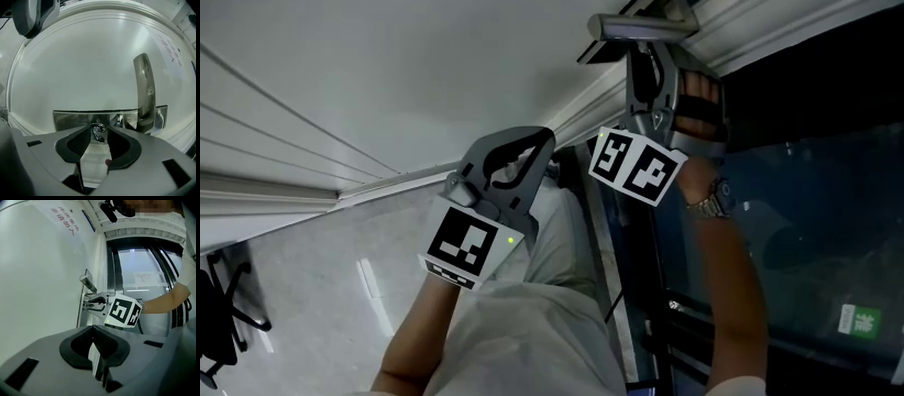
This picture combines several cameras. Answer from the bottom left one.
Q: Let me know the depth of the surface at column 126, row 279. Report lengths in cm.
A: Approximately 75 cm
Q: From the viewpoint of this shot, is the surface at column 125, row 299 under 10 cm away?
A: No
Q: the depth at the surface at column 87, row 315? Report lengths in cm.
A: Approximately 29 cm
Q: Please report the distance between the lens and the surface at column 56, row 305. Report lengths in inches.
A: Approximately 6 in
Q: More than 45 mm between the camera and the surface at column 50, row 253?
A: Yes
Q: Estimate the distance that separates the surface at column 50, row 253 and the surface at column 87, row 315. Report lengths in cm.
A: Approximately 30 cm
